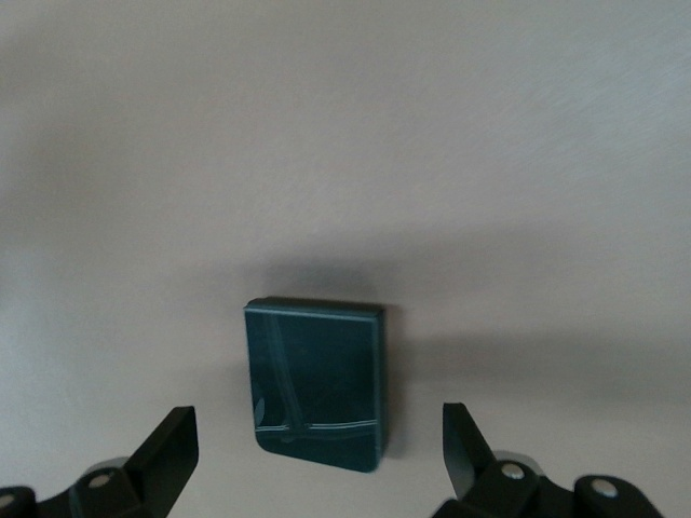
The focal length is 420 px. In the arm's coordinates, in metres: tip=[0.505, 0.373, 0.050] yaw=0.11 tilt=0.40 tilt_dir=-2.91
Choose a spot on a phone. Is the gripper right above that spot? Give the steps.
Phone: at (316, 384)
Going straight down, the gripper lands at: (353, 376)
Offset right in the image ≈ -0.019 m
Offset up in the image ≈ -0.008 m
Image right, in the arm's axes = (cos(yaw), sin(yaw)) = (cos(0.11), sin(0.11)) = (0.994, 0.110)
Image up, in the arm's axes = (-sin(yaw), cos(yaw)) = (-0.110, 0.994)
Move = offset right × image right + offset up × image up = -0.019 × (0.994, 0.110) + (-0.008) × (-0.110, 0.994) = (-0.018, -0.010) m
Target = tip + move = (0.505, 0.373) + (-0.018, -0.010) = (0.487, 0.363) m
Distance to move = √((-0.018)² + (-0.010)²) = 0.021 m
Lined up (within 0.02 m)? 0.021 ≥ 0.02, so no
